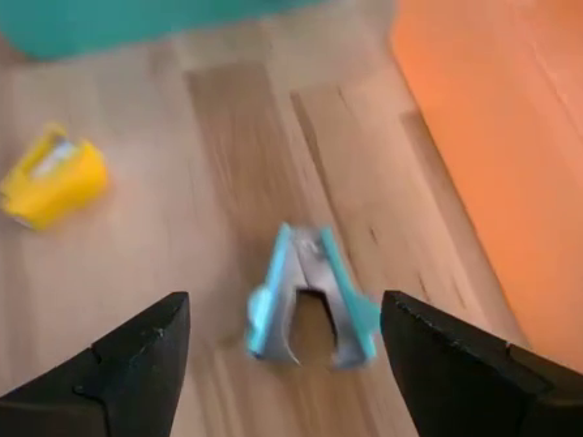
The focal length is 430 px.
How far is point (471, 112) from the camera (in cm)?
17.0
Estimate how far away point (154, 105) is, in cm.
19.0
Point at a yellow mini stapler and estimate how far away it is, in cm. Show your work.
Pixel: (56, 178)
Edges: (21, 222), (89, 142)
Size in the image = √((89 − 21)² + (222 − 142)²) = 105 px
Physical size ≈ 3.9 cm
Distance = focal length × physical size / size in the image = 430 × 3.9 / 105 = 16.0 cm
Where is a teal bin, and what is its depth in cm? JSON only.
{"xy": [54, 28], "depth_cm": 17.9}
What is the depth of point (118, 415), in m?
0.06
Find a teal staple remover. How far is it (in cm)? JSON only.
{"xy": [305, 265], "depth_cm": 15.8}
